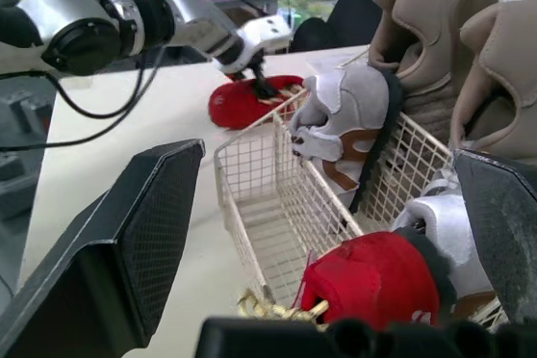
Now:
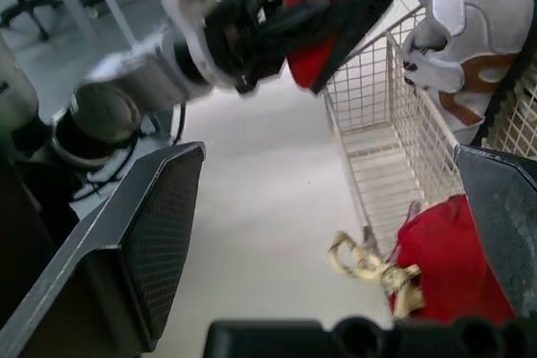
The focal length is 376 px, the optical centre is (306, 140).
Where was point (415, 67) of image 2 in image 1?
[302, 141]
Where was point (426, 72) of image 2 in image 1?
[312, 144]
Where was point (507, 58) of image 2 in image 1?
[373, 132]
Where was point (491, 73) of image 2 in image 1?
[362, 145]
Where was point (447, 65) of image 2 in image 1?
[329, 138]
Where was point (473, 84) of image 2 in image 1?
[349, 153]
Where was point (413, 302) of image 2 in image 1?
hidden
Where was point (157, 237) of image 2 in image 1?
on the gripper
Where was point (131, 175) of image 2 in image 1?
on the gripper
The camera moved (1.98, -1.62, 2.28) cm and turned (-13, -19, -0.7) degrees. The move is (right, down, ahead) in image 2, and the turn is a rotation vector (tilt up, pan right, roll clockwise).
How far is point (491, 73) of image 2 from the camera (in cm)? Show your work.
Same point in image 1: (362, 145)
Lens distortion: small
With the camera's turn undone = (362, 145) rotated by (13, 19, 0.7) degrees = (506, 55)
Disparity in y = 55 − 73 = -18 px
Pixels from centre = 55 − 140 = -85 px
Depth = (focal length × move down − pixels from centre × move ahead) ÷ disparity = (376 × (-1.62) − (-85) × 2.28) ÷ (-18) = (-609.12 − (-193.8)) ÷ (-18) = -415.32 ÷ (-18) = 23.1 cm
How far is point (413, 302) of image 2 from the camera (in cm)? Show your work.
Same point in image 1: hidden, so can't triangulate
Depth by eye ≈ 15.5 cm
